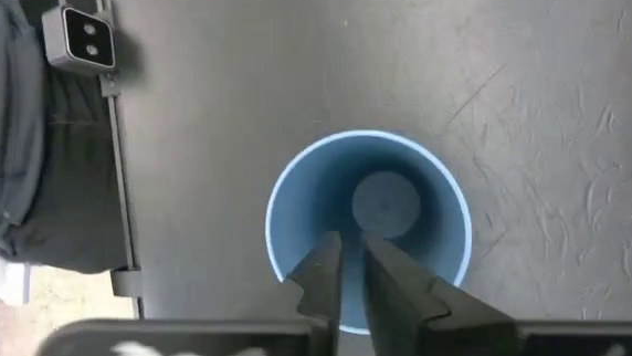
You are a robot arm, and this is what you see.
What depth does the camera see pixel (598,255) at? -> Its depth is about 0.227m.
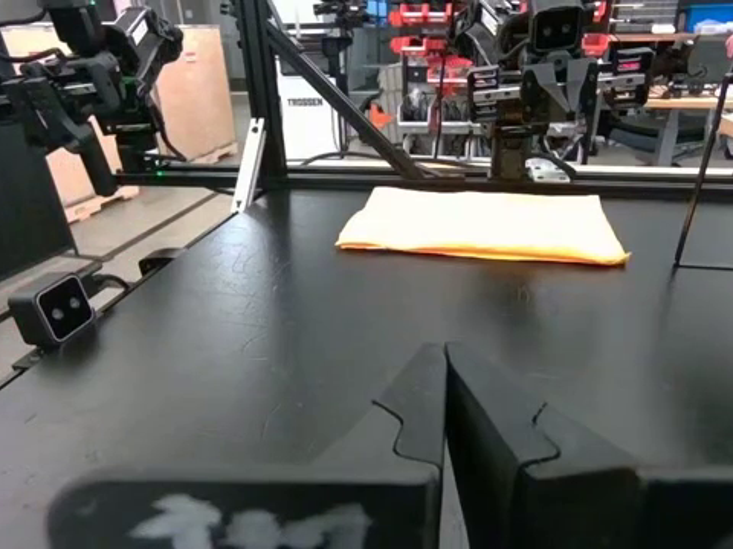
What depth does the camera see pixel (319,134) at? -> Its depth is about 3.466m.
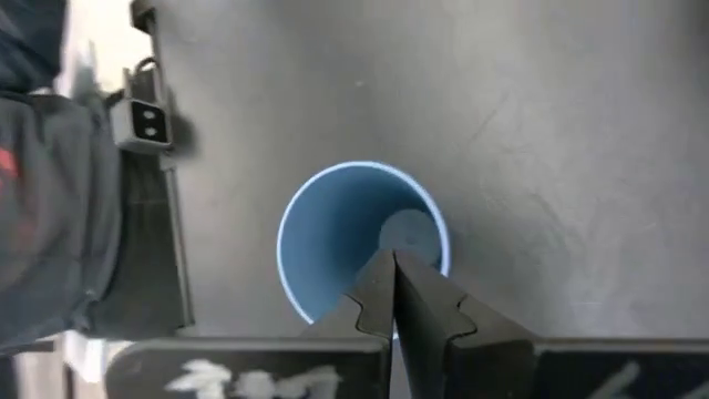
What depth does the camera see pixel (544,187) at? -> Its depth is about 0.249m.
